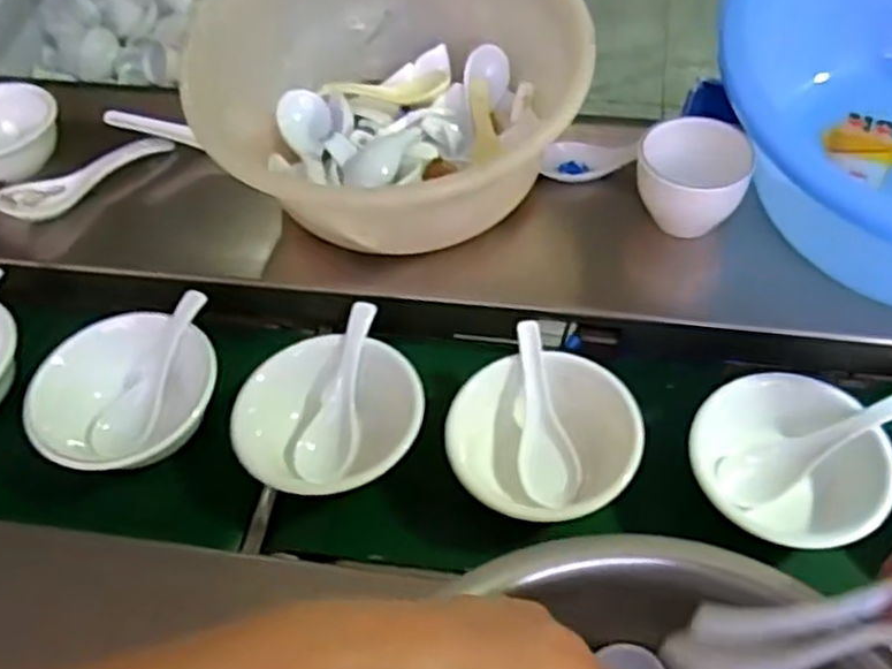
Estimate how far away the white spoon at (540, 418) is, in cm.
49.9
